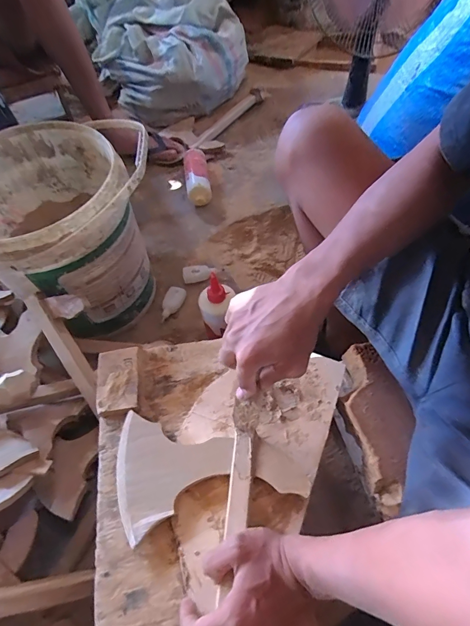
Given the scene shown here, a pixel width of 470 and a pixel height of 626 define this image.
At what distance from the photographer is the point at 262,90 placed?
1225mm

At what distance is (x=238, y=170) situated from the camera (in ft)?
3.564

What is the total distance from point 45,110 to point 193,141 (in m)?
0.567

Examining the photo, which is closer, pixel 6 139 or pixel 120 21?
pixel 6 139

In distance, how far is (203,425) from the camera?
18.77 inches

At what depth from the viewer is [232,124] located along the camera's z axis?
1.178 m

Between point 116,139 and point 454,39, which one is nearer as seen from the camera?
point 454,39

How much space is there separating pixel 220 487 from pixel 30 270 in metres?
0.416

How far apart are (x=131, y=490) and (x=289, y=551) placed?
7.74 inches

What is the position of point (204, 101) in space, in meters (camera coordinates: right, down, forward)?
(-0.100, -0.690, 1.165)

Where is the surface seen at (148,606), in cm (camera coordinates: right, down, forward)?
(-9.3, 31.7, 38.5)

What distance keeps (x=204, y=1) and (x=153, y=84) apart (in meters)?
0.317

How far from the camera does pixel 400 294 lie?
46.3 centimetres

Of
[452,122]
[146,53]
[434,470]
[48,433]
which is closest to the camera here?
[452,122]

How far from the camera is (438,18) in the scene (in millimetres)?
565

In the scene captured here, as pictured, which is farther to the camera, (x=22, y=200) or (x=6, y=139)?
(x=22, y=200)

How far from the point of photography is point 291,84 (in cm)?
129.6

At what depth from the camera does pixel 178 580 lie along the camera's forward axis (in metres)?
0.396

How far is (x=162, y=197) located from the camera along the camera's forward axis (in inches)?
40.01

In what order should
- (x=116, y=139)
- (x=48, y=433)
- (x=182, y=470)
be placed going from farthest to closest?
(x=116, y=139), (x=48, y=433), (x=182, y=470)

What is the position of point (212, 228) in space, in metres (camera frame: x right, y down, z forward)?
(-0.061, -0.225, 0.955)

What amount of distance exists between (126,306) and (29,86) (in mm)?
827

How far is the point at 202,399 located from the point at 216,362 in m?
0.061
